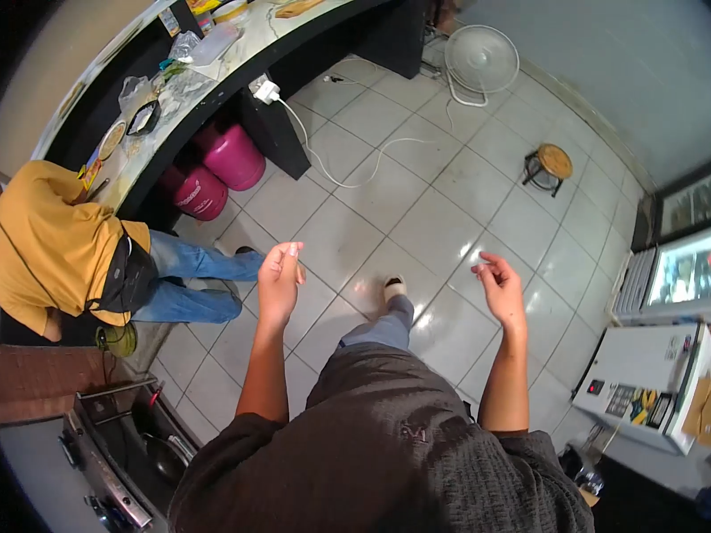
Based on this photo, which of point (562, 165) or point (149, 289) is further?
point (562, 165)

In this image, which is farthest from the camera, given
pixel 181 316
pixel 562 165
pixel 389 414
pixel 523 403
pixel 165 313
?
pixel 562 165

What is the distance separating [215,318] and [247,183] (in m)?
0.83

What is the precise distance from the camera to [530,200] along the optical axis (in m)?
1.45

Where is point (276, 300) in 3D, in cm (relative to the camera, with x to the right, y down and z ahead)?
(-11.4, 4.7, 37.9)

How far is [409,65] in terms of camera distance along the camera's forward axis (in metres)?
1.64

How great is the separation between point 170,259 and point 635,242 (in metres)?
2.83

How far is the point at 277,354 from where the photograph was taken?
380 mm

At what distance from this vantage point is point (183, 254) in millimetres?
936

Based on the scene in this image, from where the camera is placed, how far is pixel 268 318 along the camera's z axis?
373 millimetres

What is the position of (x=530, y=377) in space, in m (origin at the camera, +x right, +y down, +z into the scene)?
(1.038, 0.668, 1.291)

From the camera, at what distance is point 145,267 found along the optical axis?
0.71 m

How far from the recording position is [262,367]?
365 mm

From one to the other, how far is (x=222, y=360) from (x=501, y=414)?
1504mm

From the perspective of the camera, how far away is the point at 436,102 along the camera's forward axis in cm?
159.9

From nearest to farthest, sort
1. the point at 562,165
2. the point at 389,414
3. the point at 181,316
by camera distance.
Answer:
the point at 389,414
the point at 181,316
the point at 562,165

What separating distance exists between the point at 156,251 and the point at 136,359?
1.25 metres

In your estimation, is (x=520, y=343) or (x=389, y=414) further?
(x=520, y=343)

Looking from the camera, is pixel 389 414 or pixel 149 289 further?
pixel 149 289

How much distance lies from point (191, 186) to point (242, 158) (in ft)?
1.08

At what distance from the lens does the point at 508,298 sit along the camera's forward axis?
39.1cm

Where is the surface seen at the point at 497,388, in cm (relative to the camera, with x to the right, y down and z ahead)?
(22.9, 20.0, 37.0)

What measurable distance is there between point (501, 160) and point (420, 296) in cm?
106.2
